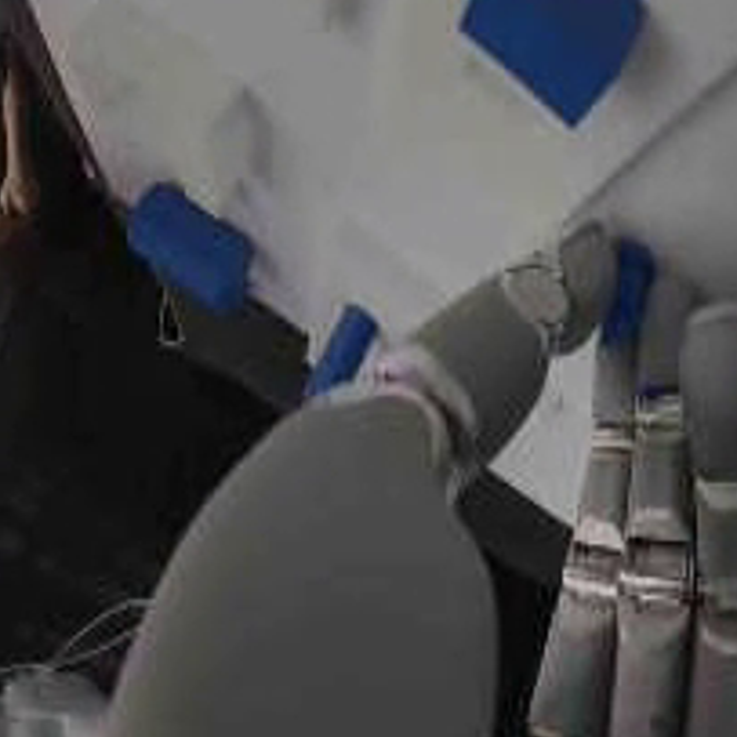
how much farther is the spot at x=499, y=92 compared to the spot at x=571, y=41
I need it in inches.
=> 1.5
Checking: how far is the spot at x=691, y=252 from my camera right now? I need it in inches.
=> 3.9
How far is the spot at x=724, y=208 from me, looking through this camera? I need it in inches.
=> 3.3
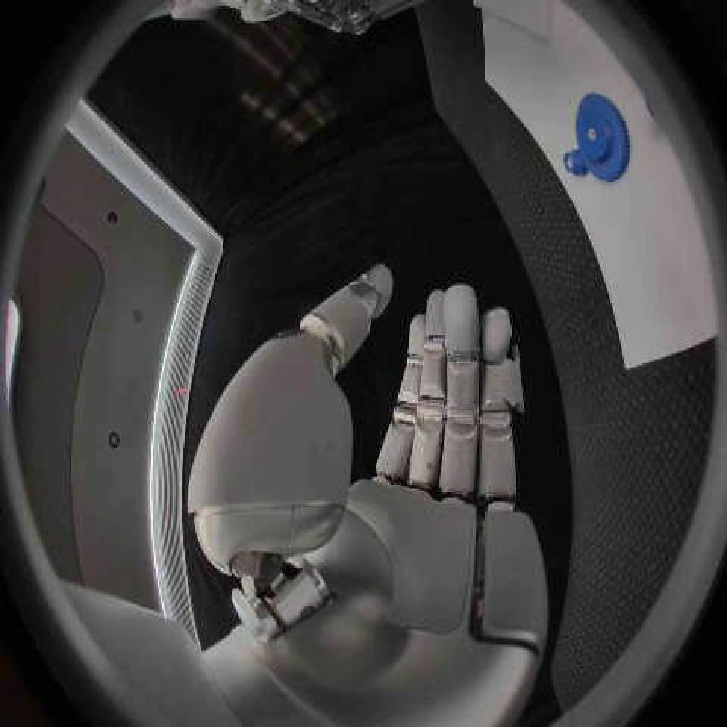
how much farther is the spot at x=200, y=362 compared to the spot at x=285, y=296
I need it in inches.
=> 7.9
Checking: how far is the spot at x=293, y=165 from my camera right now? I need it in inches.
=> 41.3
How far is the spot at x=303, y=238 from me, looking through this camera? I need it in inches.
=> 39.9
